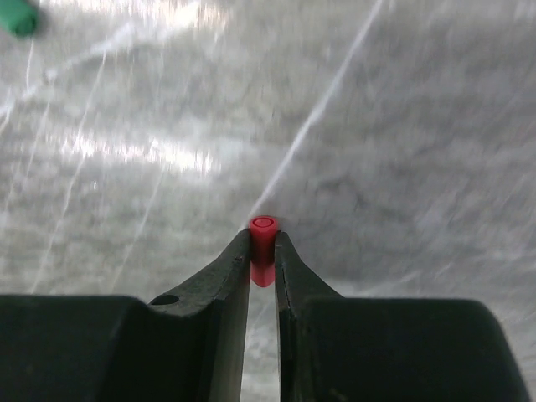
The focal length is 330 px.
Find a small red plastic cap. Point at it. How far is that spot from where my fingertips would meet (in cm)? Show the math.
Where the fingertips would meet: pixel (262, 240), depth ≈ 14.9 cm
Small red plastic cap: pixel (263, 226), depth ≈ 14.2 cm
Forward = object depth − fingertip depth = 14.2 − 14.9 = -0.7 cm
Right of the fingertips ≈ 0.1 cm
Down from the fingertips ≈ -0.7 cm
Straight-line distance = √(forward² + right² + down²) = √((-0.7)² + 0.1² + (-0.7)²) = 1.0 cm
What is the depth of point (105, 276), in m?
0.165
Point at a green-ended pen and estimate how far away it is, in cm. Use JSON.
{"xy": [18, 14], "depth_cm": 11.2}
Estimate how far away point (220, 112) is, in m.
0.130
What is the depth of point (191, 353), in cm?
5.5
